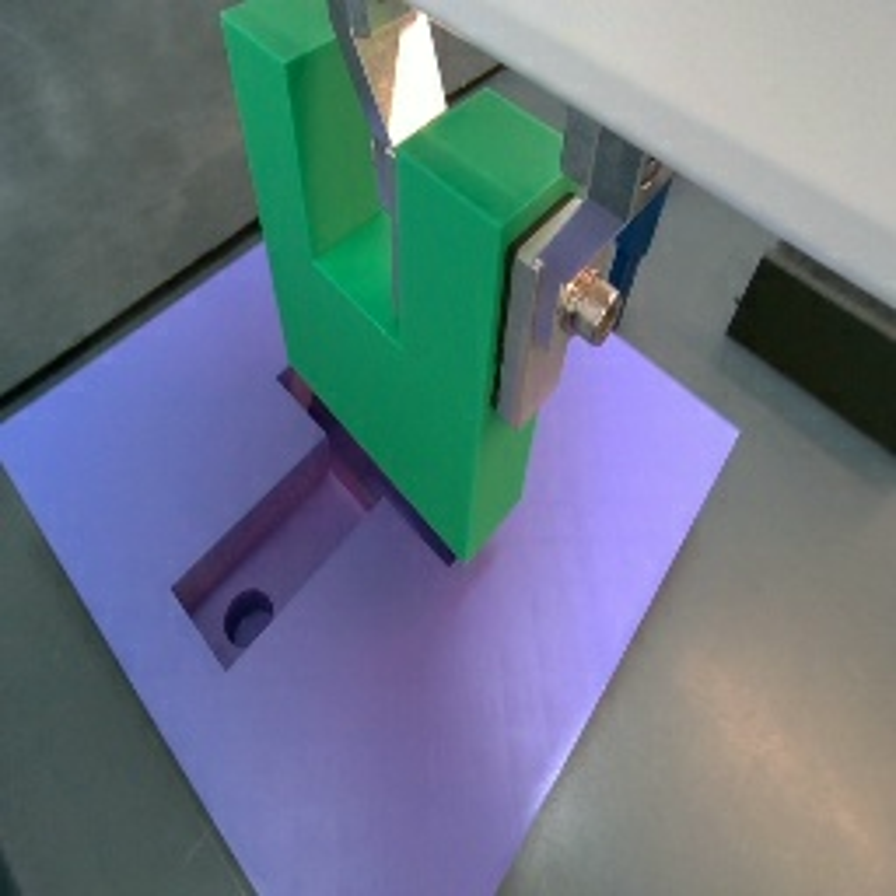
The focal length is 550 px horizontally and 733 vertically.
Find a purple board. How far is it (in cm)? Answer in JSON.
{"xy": [404, 722], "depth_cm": 18.1}
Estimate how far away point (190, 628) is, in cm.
19.1
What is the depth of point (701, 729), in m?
0.239
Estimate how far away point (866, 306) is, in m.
0.355
